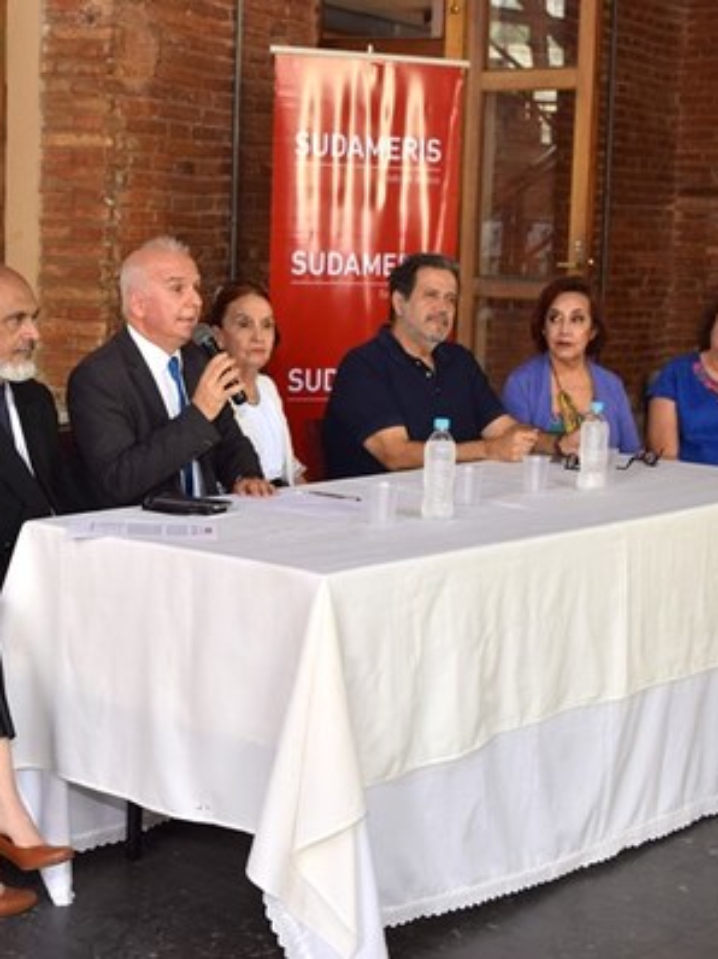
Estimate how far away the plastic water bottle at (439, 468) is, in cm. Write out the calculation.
Edge pixels: (441, 417), (437, 518)
True size ≈ 22.4 cm
Apparent size = √((441 − 437)² + (518 − 417)²) = 101 px
Focal length ≈ 1870 px
Depth = focal length × true size / apparent size = 1870 × 22.4 / 101 = 414.7 cm
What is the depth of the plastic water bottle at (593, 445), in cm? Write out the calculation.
Edge pixels: (597, 401), (592, 489)
True size ≈ 22.2 cm
Apparent size = √((597 − 592)² + (489 − 401)²) = 88 px
Depth = focal length × true size / apparent size = 1870 × 22.2 / 88 = 471.8 cm
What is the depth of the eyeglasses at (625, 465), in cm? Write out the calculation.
Edge pixels: (562, 464), (659, 459)
True size ≈ 27.1 cm
Apparent size = √((659 − 562)² + (464 − 459)²) = 97 px
Depth = focal length × true size / apparent size = 1870 × 27.1 / 97 = 522.4 cm
